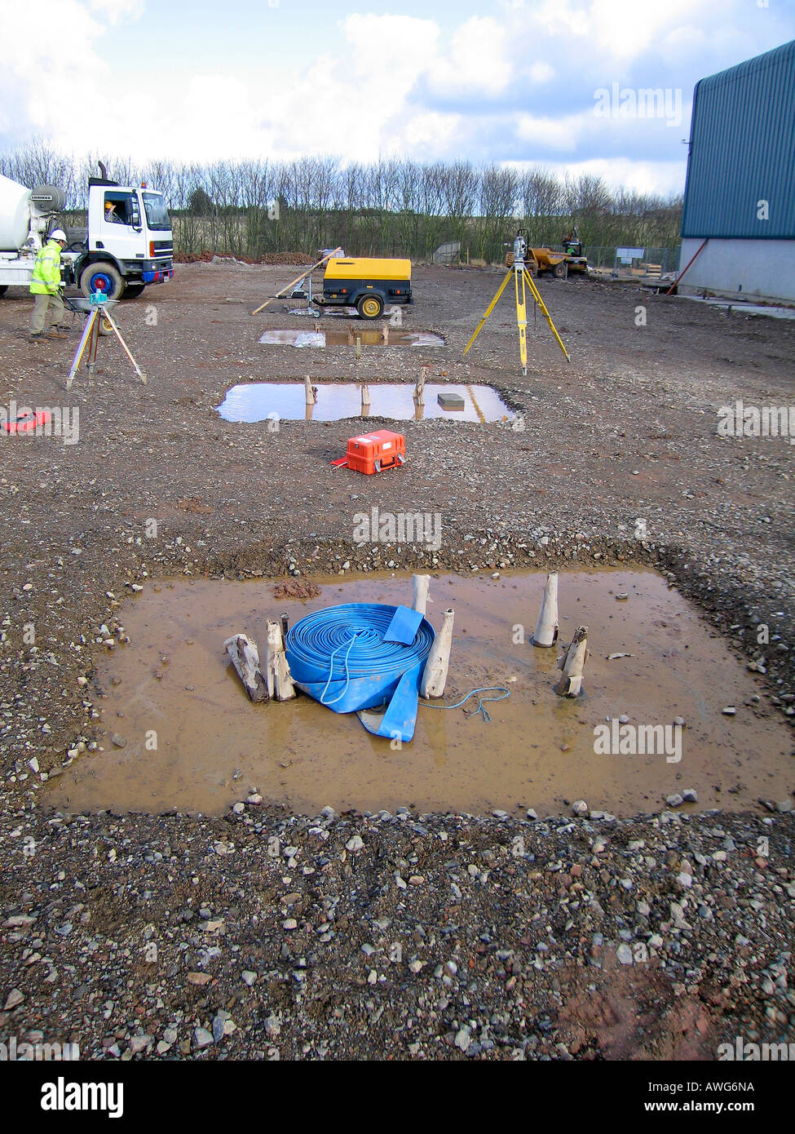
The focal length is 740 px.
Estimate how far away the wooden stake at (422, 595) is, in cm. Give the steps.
Edge pixels: (426, 574), (423, 615)
Physical span ≈ 32.8 cm
Span in pixels = √((426 − 423)² + (615 − 574)²) = 41 px
Depth = focal length × physical span ÷ span in pixels = 740 × 32.8 ÷ 41 = 592.0 cm
